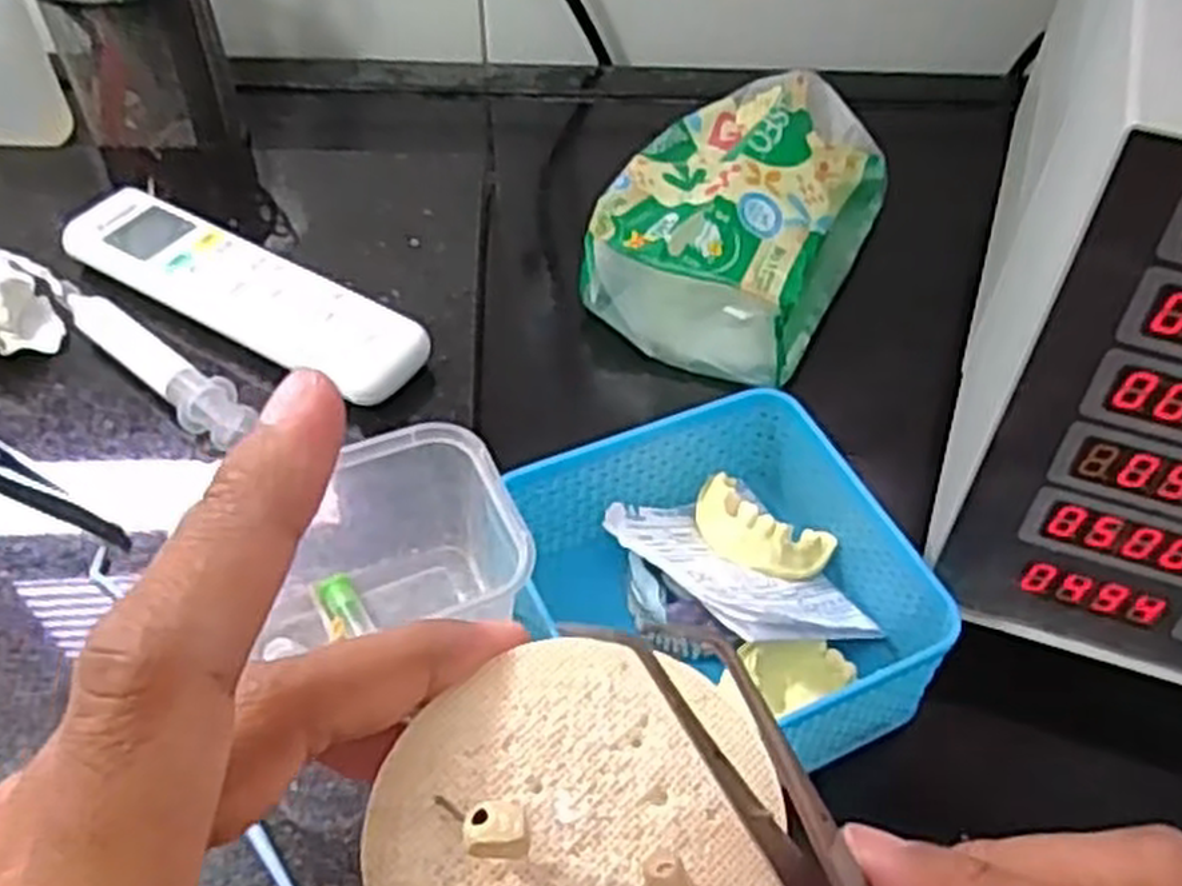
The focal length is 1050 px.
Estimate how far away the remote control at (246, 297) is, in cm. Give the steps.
Opposite edges: (86, 209), (414, 377)
Actual size across the line of sight: about 16.5 cm
Size in pixels = sqrt((414 - 86)^2 + (377 - 209)^2) = 369 px
Distance from the camera = focal length * actual size / size in pixels = 1050 * 16.5 / 369 = 47.0 cm
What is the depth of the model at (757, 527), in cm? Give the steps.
Opposite edges: (696, 499), (822, 572)
Actual size across the line of sight: about 5.7 cm
Size in pixels = sqrt((822 - 696)^2 + (572 - 499)^2) = 146 px
Distance from the camera = focal length * actual size / size in pixels = 1050 * 5.7 / 146 = 41.0 cm
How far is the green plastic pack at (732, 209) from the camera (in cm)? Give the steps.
Opposite edges: (813, 72), (654, 360)
Actual size across the line of sight: about 17.1 cm
Size in pixels = sqrt((813 - 654)^2 + (360 - 72)^2) = 329 px
Distance from the camera = focal length * actual size / size in pixels = 1050 * 17.1 / 329 = 54.6 cm
